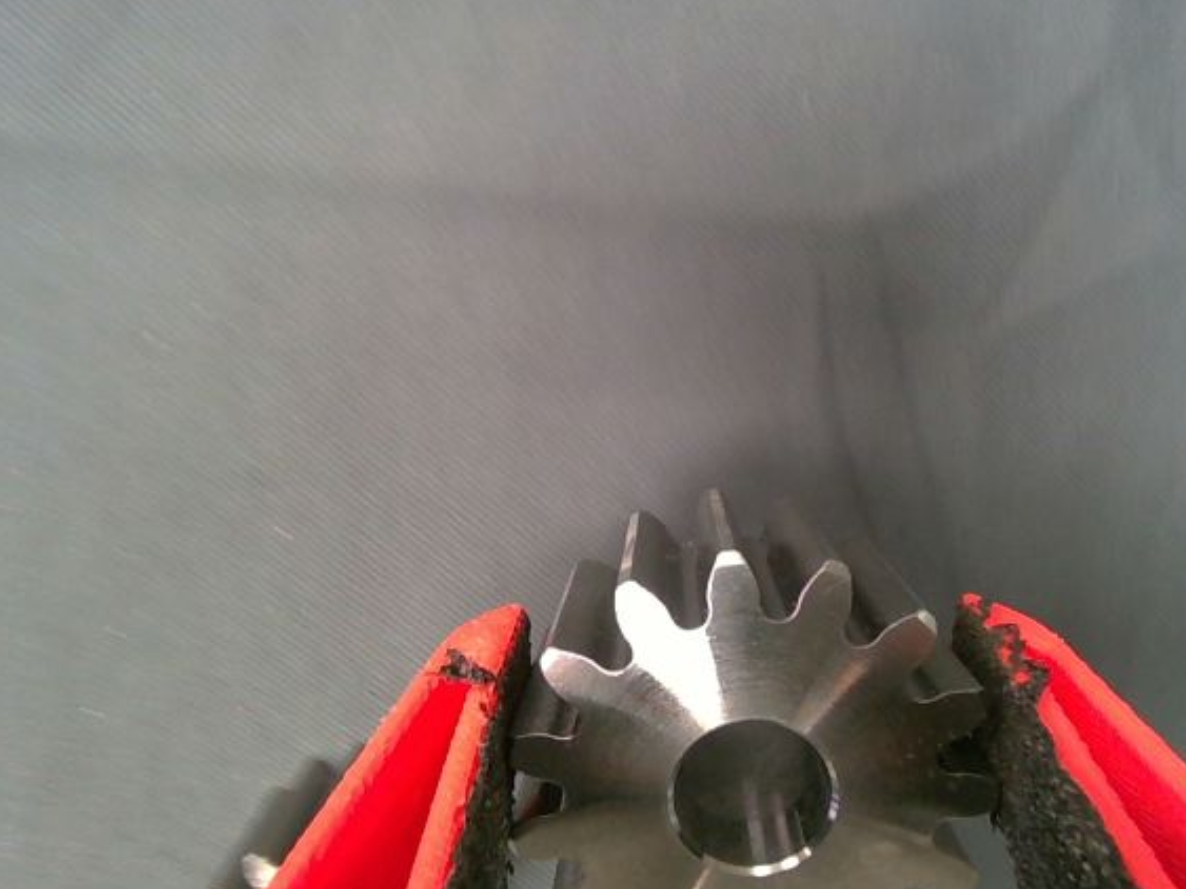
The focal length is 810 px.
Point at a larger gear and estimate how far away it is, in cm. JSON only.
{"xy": [746, 706], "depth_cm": 7.6}
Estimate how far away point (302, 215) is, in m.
0.122
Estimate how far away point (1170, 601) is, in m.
0.149
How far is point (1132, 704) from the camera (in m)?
0.152
